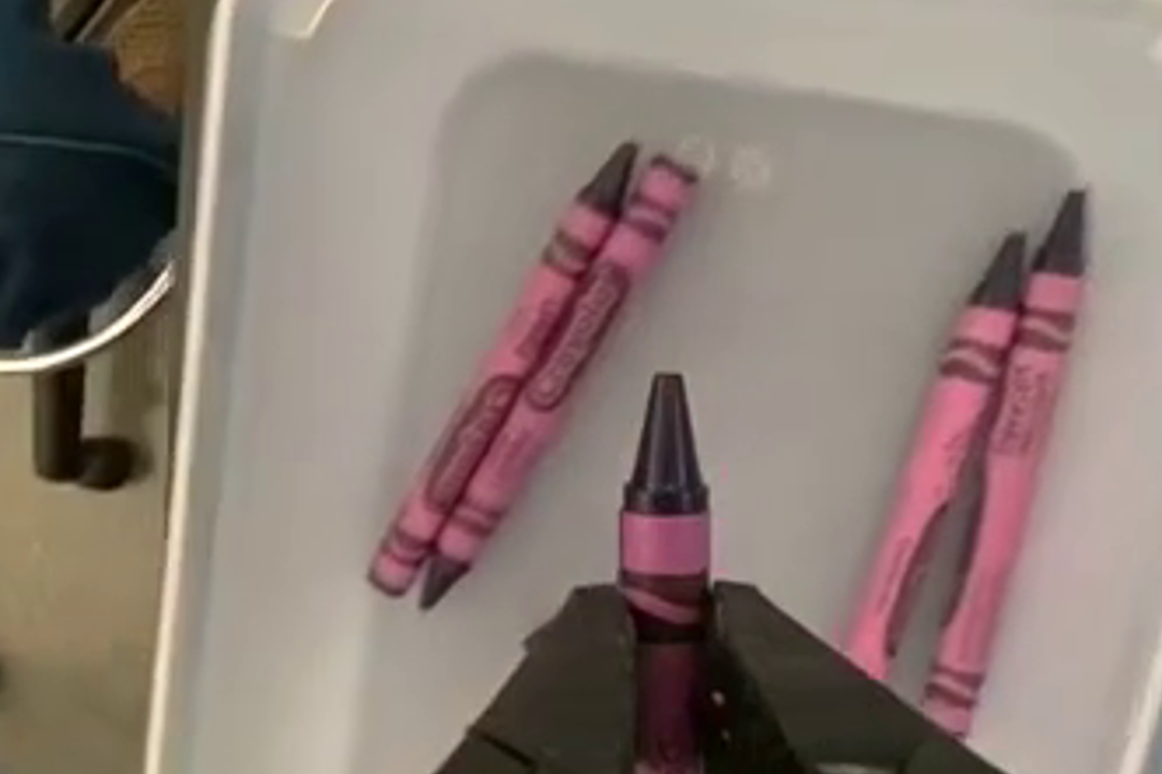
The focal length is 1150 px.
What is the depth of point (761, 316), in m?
0.192
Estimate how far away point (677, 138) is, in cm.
19.1
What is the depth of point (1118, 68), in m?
0.176
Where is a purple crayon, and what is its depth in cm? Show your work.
Pixel: (554, 278)
Opposite edges: (384, 588), (631, 145)
Span in pixels = √((631 − 384)² + (588 − 145)²) = 507 px
True span ≈ 9.0 cm
Depth = focal length × true span / span in pixels = 1150 × 9.0 / 507 = 20.4 cm
